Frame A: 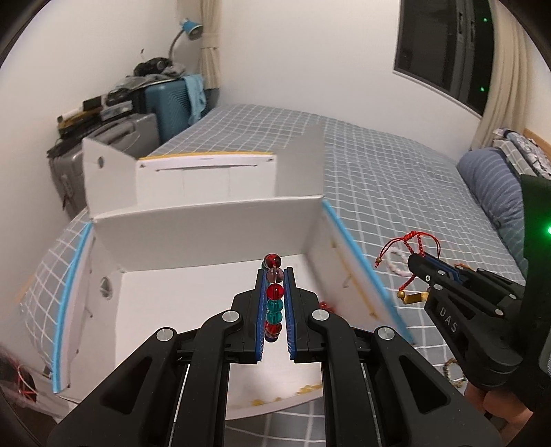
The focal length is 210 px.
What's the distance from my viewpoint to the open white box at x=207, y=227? 10.7 inches
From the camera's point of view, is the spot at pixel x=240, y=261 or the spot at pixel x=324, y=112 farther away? the spot at pixel x=324, y=112
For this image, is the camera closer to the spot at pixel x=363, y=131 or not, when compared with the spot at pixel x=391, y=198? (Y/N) N
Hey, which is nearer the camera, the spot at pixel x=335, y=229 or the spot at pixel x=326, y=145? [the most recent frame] the spot at pixel x=335, y=229
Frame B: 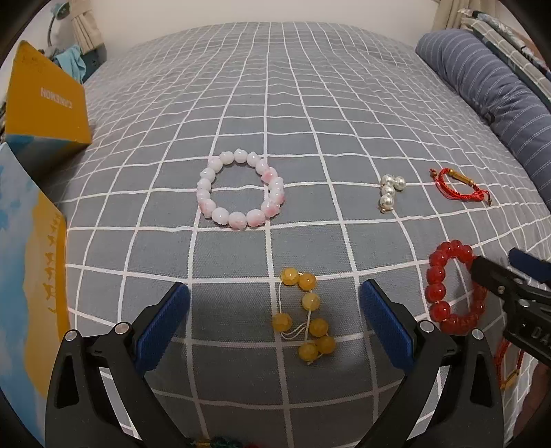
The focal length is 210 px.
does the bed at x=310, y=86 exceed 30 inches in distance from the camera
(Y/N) N
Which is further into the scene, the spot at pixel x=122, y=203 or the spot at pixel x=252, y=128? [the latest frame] the spot at pixel x=252, y=128
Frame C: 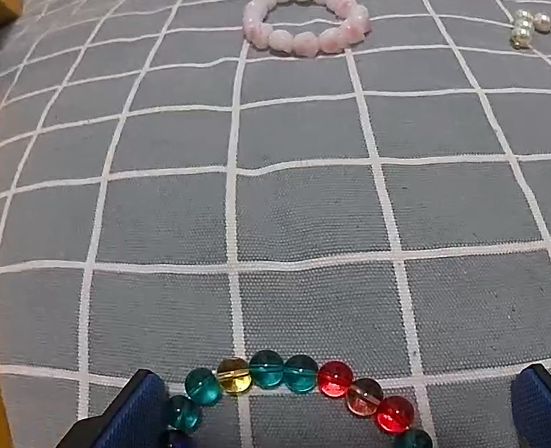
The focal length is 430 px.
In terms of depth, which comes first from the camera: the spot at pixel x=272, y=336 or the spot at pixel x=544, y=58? the spot at pixel x=272, y=336
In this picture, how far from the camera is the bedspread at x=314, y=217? 5.3 inches
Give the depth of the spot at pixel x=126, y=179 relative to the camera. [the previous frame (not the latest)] 6.4 inches
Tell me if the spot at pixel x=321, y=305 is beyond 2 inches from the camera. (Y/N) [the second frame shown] Y
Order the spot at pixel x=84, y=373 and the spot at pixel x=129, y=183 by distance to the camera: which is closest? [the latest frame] the spot at pixel x=84, y=373
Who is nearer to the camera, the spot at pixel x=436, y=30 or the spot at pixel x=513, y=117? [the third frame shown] the spot at pixel x=513, y=117
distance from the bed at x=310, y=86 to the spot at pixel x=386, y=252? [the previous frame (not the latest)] 11.5 inches
